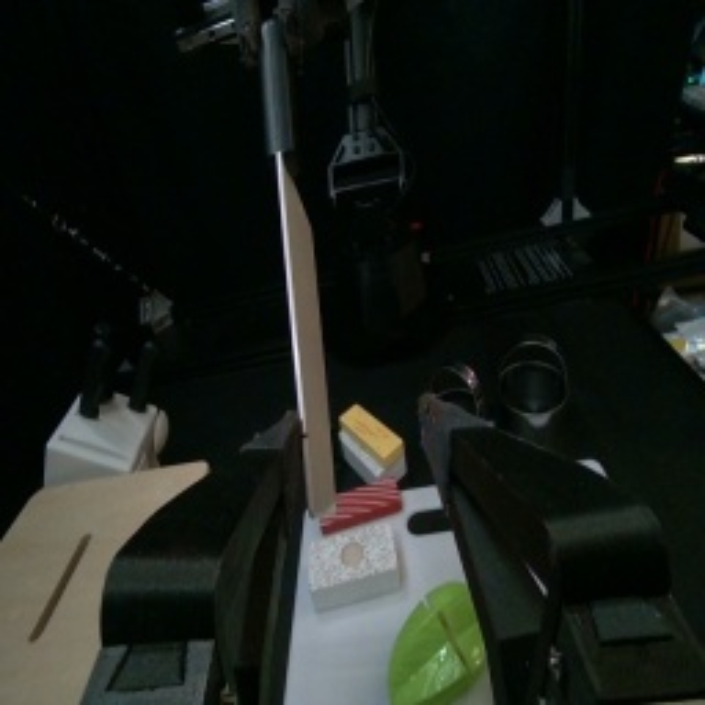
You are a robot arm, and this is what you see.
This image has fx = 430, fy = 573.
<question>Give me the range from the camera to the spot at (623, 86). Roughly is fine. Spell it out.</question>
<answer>five hundred sixty-six millimetres</answer>
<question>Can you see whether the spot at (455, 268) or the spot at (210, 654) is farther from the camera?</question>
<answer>the spot at (455, 268)</answer>
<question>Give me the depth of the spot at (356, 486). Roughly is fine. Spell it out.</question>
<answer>three hundred ninety-five millimetres</answer>
